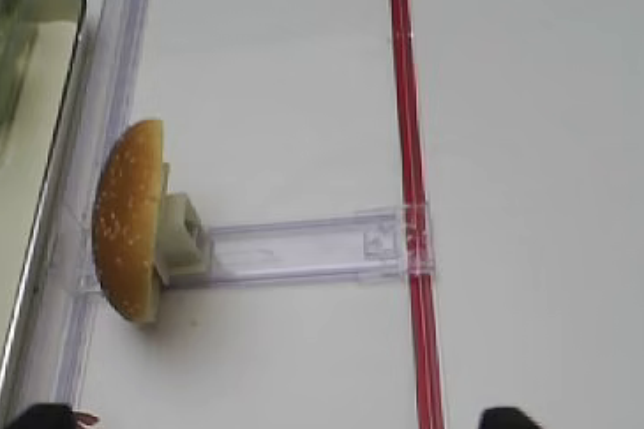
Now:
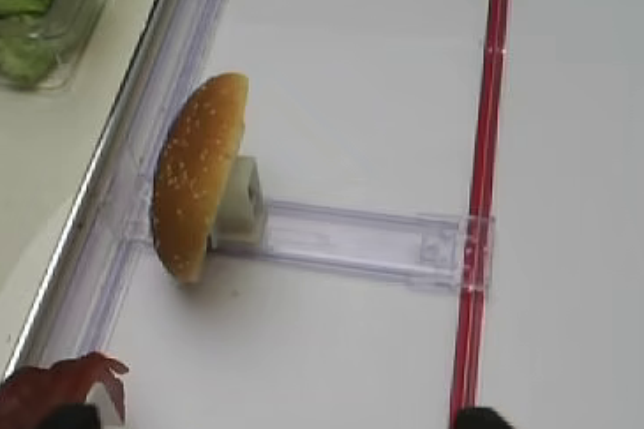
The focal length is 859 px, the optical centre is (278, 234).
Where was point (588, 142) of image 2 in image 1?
[503, 111]
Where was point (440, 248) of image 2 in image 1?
[382, 240]
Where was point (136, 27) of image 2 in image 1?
[56, 91]
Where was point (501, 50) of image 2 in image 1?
[409, 34]
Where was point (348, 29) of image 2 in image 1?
[259, 51]
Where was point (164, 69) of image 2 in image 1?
[91, 125]
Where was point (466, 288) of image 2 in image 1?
[413, 273]
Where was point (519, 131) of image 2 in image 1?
[436, 114]
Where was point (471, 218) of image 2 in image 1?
[407, 206]
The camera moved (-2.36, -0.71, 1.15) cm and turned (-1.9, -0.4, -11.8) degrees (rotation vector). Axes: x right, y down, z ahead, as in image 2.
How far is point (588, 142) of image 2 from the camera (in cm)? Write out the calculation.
Match in image 1: (503, 111)
Lens distortion: small
Corrected for the turn = (503, 111) rotated by (1.9, 0.4, 11.8) degrees = (534, 131)
Disparity in x = 534 - 588 = -54 px
Pixels from centre = 534 - 278 = 256 px
Depth = (focal length × move right - pixels from centre × move ahead) / disparity = (859 × (-2.36) - 256 × 1.15) / (-54) = (-2027.24 - 294.4) / (-54) = -2321.64 / (-54) = 43.0 cm
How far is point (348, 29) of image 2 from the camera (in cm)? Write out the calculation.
Match in image 1: (259, 51)
Lens distortion: small
Corrected for the turn = (259, 51) rotated by (1.9, 0.4, 11.8) degrees = (306, 22)
Disparity in x = 306 - 348 = -42 px
Pixels from centre = 306 - 278 = 28 px
Depth = (focal length × move right - pixels from centre × move ahead) / disparity = (859 × (-2.36) - 28 × 1.15) / (-42) = (-2027.24 - 32.2) / (-42) = -2059.44 / (-42) = 49.0 cm
